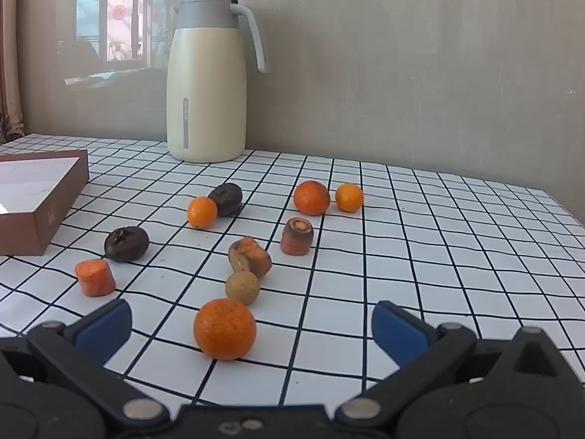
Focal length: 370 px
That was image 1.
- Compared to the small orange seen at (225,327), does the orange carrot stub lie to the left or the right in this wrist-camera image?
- left
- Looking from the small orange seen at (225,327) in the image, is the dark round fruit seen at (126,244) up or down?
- up
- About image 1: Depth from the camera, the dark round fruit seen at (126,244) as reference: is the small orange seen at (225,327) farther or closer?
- closer
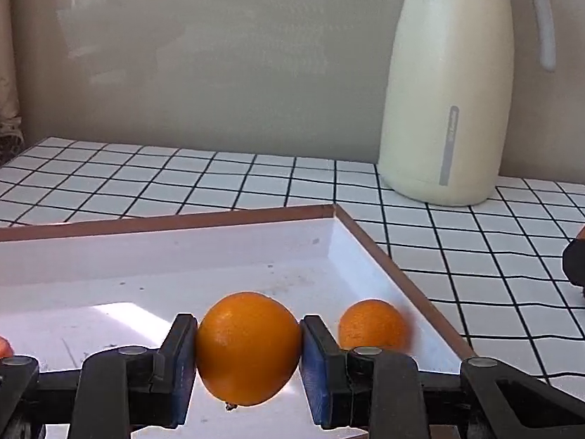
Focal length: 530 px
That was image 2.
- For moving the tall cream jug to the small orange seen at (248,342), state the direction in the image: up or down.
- down
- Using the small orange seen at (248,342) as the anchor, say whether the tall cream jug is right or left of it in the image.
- right
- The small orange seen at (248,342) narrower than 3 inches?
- yes
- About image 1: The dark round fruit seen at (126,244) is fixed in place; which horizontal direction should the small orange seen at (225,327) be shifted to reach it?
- left
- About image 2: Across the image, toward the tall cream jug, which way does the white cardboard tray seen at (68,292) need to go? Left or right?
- right
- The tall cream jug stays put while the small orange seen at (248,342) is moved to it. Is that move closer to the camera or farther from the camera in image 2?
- farther
